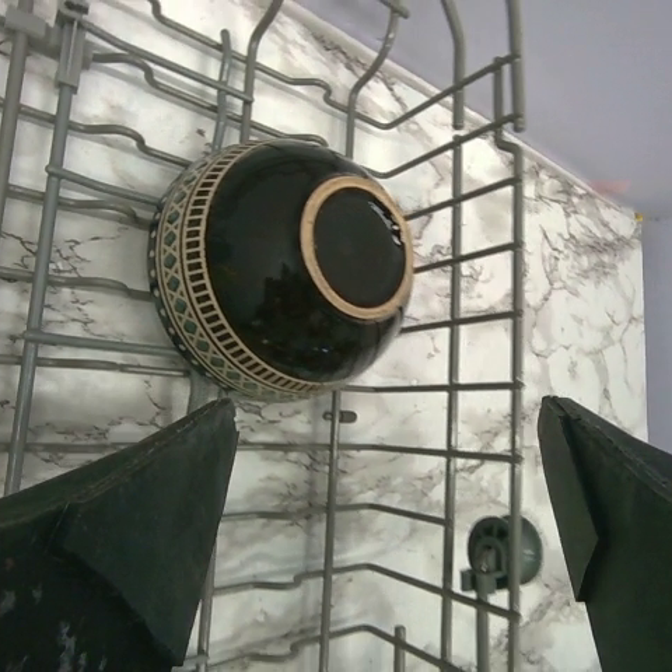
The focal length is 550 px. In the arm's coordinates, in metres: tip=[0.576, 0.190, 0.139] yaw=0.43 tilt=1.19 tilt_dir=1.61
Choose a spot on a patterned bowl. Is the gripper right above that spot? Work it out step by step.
Patterned bowl: at (282, 262)
Going straight down, the gripper lands at: (211, 419)
Error right in the image ~ -0.008 m (measured parallel to the ground, though from here the point appears right of the landing spot)
Error up in the image ~ 0.052 m
Image right, in the arm's axes = (cos(yaw), sin(yaw)) = (cos(0.43), sin(0.43)) = (0.909, 0.417)
Image up, in the arm's axes = (-sin(yaw), cos(yaw)) = (-0.417, 0.909)
Move = error right * image right + error up * image up = -0.008 * (0.909, 0.417) + 0.052 * (-0.417, 0.909) = (-0.029, 0.044) m
New position = tip + move = (0.576, 0.190) + (-0.029, 0.044) = (0.547, 0.234) m
Distance to move = sqrt((-0.029)**2 + 0.044**2) = 0.053 m
Lined up (within 0.02 m)? 0.053 >= 0.02, so no
